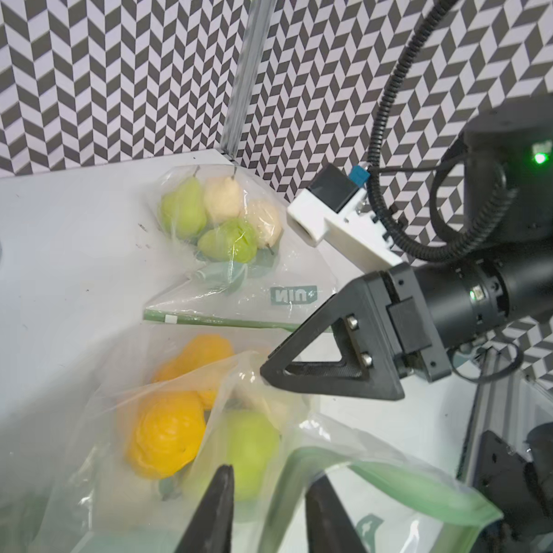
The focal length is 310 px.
What's the camera's distance to the green pear at [182, 208]? Answer in mm. Answer in JSON.
=> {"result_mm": 440}
From the jaws, how far left or right is the green pear at [182, 208]? Answer in mm. Answer in JSON. Positive means right.
=> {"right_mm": -84}
